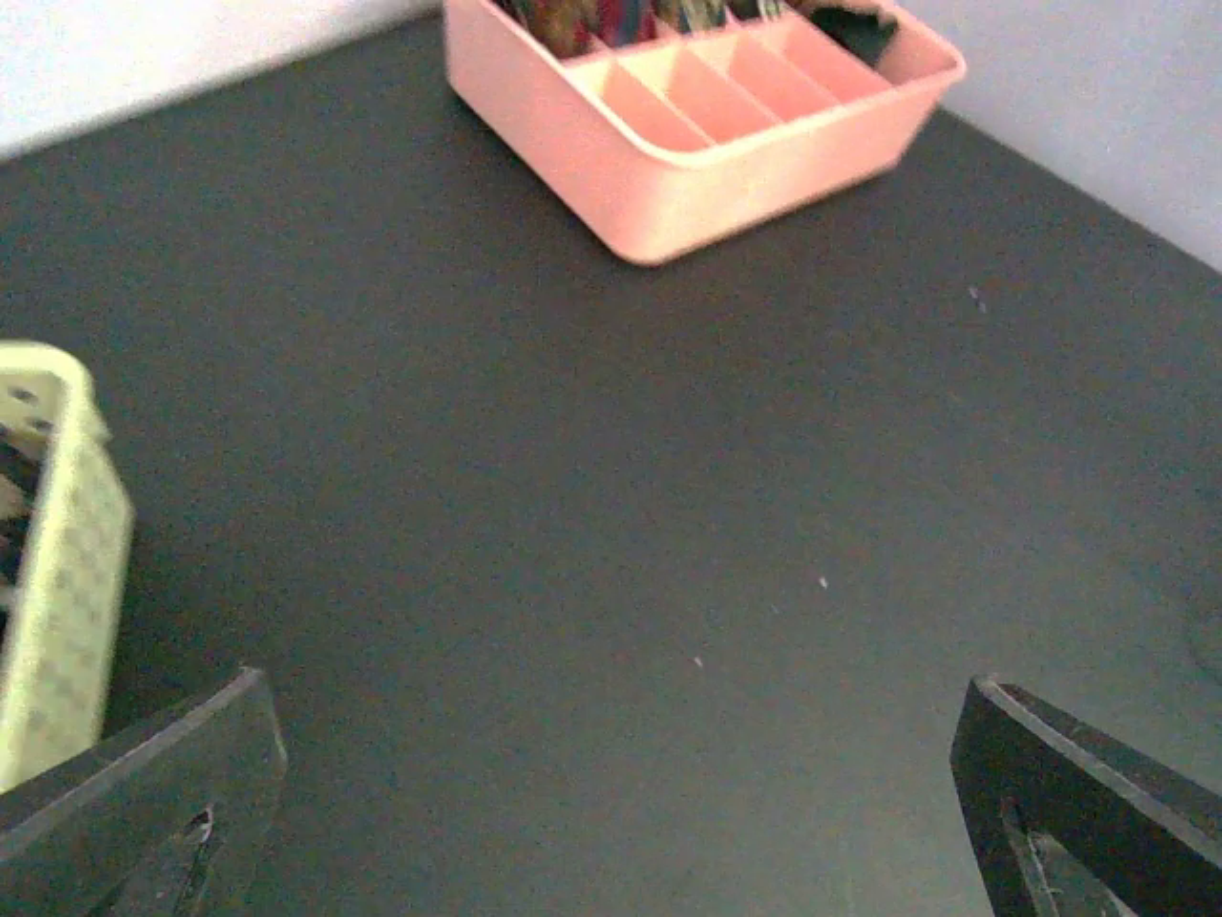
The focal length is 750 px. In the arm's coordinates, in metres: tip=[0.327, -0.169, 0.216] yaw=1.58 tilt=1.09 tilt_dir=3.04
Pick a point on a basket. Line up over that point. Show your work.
Basket: at (62, 629)
Spot straight below the gripper: (496, 900)
Gap right in the image ≈ -0.145 m
Gap up in the image ≈ 0.062 m
Image right, in the arm's axes = (cos(yaw), sin(yaw)) = (cos(1.58), sin(1.58)) = (-0.009, 1.000)
Image up, in the arm's axes = (-sin(yaw), cos(yaw)) = (-1.000, -0.009)
Move = gap right * image right + gap up * image up = -0.145 * (-0.009, 1.000) + 0.062 * (-1.000, -0.009) = (-0.061, -0.146) m
Goal = tip + move = (0.327, -0.169) + (-0.061, -0.146) = (0.266, -0.315) m
Distance to move = sqrt((-0.061)^2 + (-0.146)^2) = 0.158 m
Lined up before moving (within 0.02 m)? 0.158 >= 0.02, so no
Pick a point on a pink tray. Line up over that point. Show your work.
Pink tray: at (676, 180)
Spot straight below the gripper: (496, 900)
Gap right in the image ≈ 0.056 m
Gap up in the image ≈ 0.328 m
Image right, in the arm's axes = (cos(yaw), sin(yaw)) = (cos(1.58), sin(1.58)) = (-0.009, 1.000)
Image up, in the arm's axes = (-sin(yaw), cos(yaw)) = (-1.000, -0.009)
Move = gap right * image right + gap up * image up = 0.056 * (-0.009, 1.000) + 0.328 * (-1.000, -0.009) = (-0.329, 0.053) m
Goal = tip + move = (0.327, -0.169) + (-0.329, 0.053) = (-0.002, -0.116) m
Distance to move = sqrt((-0.329)^2 + 0.053^2) = 0.333 m
Lined up before moving (within 0.02 m)? 0.333 >= 0.02, so no
